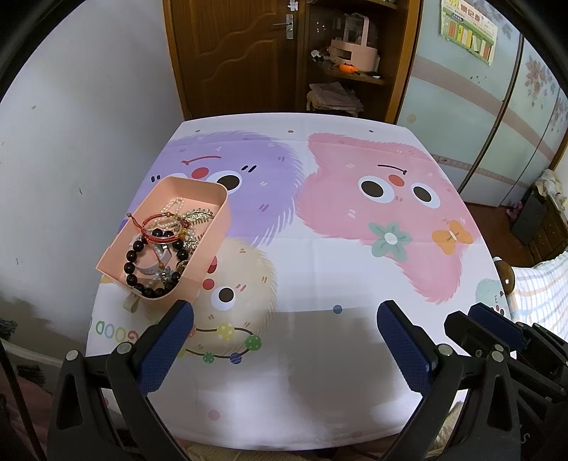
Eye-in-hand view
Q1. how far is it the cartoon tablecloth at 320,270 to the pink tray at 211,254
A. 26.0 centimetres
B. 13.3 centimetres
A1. B

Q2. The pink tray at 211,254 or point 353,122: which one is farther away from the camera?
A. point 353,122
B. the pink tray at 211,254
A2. A

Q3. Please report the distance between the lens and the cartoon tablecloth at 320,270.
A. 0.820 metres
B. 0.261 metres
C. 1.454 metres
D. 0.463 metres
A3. B

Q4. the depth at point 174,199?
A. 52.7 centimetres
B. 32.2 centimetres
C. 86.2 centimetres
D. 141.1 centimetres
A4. B

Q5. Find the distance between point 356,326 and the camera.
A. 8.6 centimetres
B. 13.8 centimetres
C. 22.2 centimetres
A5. C

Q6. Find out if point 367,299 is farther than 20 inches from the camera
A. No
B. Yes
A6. A

